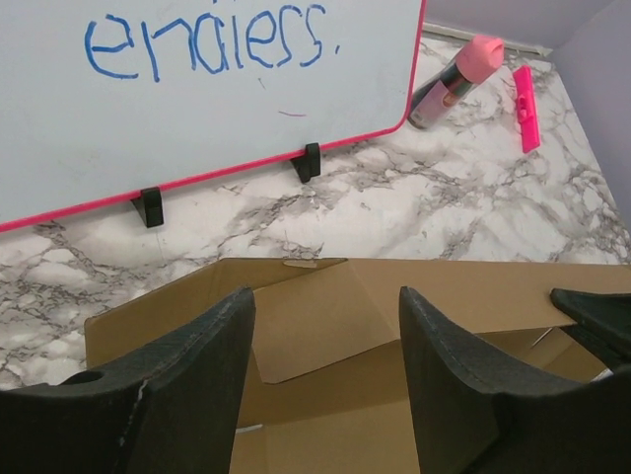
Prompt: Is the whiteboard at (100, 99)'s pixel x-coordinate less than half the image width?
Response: yes

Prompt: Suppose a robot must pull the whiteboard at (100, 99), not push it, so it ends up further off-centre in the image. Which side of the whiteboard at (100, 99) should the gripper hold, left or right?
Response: left

